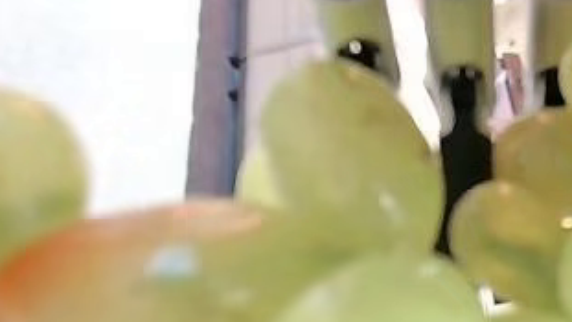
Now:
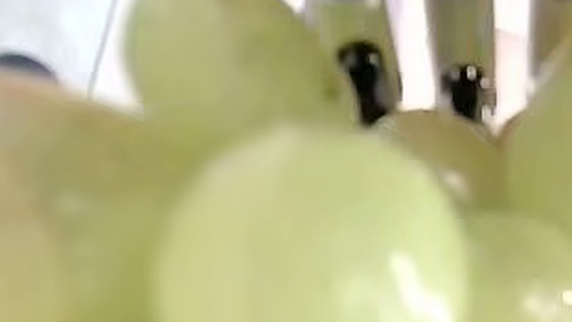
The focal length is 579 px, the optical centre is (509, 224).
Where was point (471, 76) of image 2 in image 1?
on the gripper
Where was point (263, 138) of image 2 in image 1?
moved
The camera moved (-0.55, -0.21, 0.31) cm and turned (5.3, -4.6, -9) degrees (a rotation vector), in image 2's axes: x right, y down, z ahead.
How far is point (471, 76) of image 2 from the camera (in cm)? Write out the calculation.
Same point in image 1: it moves with the camera, so can't triangulate
Estimated depth ≈ 15.5 cm
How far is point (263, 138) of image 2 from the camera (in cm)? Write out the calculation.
Same point in image 1: it moved, so can't triangulate
Estimated depth ≈ 6.5 cm
